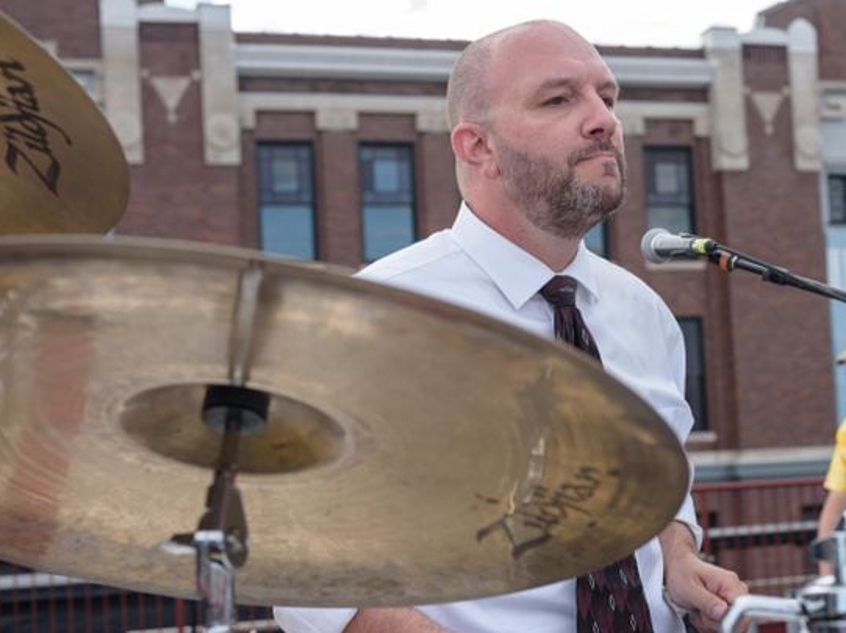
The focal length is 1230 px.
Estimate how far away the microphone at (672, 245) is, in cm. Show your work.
Edges: (640, 242), (707, 256)
True size across the line of sight ≈ 15.0 cm
Size in pixels = √((707 - 640)² + (256 - 242)²) = 68 px
Distance = focal length × true size / size in pixels = 1230 × 15.0 / 68 = 271.3 cm
